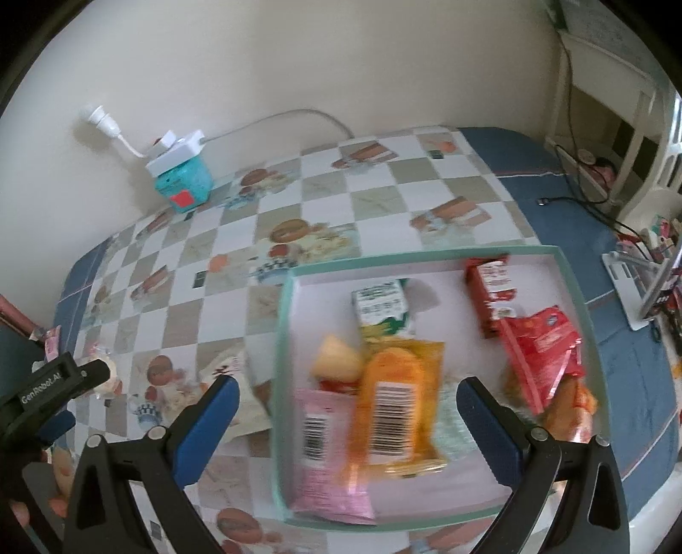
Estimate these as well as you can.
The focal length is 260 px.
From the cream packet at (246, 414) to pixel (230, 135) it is 43 cm.
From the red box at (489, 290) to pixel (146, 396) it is 40 cm.
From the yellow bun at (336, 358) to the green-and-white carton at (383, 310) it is 6 cm.
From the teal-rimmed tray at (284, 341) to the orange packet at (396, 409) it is 12 cm.
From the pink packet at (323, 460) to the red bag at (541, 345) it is 17 cm.
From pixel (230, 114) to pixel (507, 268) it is 46 cm.
